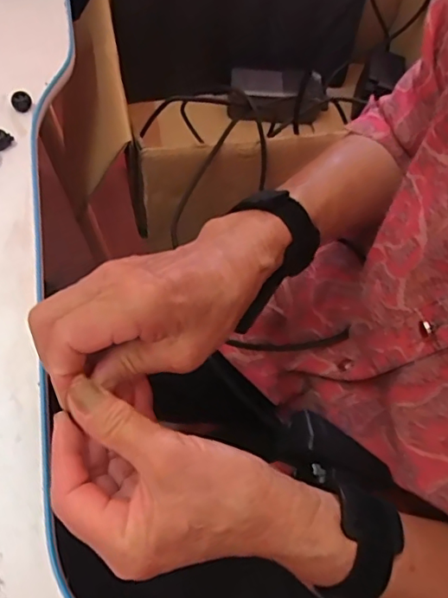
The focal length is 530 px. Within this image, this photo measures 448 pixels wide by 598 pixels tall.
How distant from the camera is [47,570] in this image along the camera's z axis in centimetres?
31.3

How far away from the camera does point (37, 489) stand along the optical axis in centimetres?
32.7

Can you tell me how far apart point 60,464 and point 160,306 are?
0.10 meters

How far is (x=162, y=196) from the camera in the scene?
546mm

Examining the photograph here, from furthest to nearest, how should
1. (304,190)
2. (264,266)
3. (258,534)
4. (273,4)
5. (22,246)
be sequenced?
(273,4) → (22,246) → (304,190) → (264,266) → (258,534)

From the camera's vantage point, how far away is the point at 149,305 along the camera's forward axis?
0.859 feet

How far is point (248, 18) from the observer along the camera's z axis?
27.11 inches

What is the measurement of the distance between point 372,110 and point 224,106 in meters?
0.40

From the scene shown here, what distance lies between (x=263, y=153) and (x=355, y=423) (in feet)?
0.93

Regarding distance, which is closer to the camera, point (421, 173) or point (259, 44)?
point (421, 173)

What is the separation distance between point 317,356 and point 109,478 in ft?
0.61

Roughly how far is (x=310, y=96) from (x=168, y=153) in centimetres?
32.6

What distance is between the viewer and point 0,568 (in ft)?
1.00

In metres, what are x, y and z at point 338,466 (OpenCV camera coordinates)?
(0.067, 0.099, 0.327)

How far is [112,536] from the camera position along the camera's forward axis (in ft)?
0.83

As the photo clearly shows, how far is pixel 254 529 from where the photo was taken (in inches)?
10.17

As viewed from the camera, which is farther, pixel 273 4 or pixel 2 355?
pixel 273 4

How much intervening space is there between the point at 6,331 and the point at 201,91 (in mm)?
511

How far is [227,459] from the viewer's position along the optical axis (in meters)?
0.27

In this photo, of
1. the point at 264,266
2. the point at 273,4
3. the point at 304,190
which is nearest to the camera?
the point at 264,266

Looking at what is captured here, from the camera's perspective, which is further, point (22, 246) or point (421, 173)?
point (22, 246)

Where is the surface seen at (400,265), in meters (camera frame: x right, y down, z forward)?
(0.106, -0.021, 0.328)

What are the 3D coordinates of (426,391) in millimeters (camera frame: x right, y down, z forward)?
(120, 55, 330)
